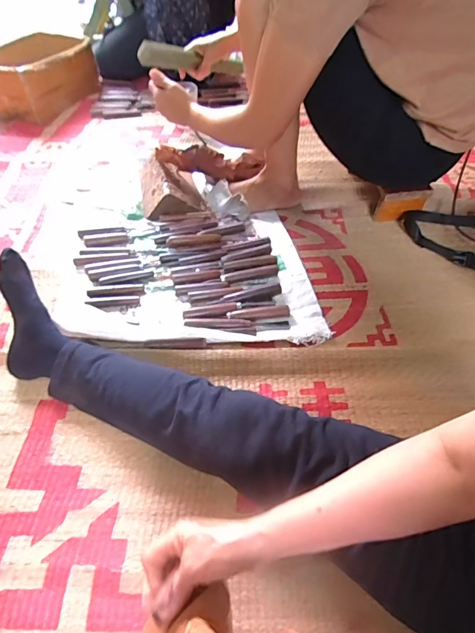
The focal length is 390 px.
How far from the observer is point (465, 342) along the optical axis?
684 mm

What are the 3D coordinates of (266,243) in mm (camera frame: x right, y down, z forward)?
(62, -155, 830)

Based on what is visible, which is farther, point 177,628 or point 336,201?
point 336,201

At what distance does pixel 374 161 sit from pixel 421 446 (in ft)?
1.891

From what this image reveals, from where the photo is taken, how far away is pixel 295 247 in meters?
0.842

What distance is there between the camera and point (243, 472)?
472 mm

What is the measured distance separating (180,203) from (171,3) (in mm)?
759

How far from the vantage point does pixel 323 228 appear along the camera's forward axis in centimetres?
88.4

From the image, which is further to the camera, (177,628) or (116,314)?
(116,314)

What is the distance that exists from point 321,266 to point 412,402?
1.068ft

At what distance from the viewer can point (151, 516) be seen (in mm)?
519

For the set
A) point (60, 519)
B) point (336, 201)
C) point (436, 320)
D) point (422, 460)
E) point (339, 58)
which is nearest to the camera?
point (422, 460)

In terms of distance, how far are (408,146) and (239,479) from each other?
620 mm

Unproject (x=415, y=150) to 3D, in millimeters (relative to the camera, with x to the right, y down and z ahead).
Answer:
(317, -295, 694)

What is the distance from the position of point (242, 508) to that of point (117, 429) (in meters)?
0.220

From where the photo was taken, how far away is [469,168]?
3.300 feet

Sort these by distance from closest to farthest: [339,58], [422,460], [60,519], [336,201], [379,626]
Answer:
1. [422,460]
2. [379,626]
3. [60,519]
4. [339,58]
5. [336,201]

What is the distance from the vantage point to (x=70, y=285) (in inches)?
30.25

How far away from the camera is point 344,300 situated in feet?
2.451

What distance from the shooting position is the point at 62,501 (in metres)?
0.531

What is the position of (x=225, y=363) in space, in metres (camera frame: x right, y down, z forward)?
(-0.020, 0.078, 0.651)

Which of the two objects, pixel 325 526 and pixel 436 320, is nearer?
pixel 325 526

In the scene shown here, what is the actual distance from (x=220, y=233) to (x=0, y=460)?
22.47 inches
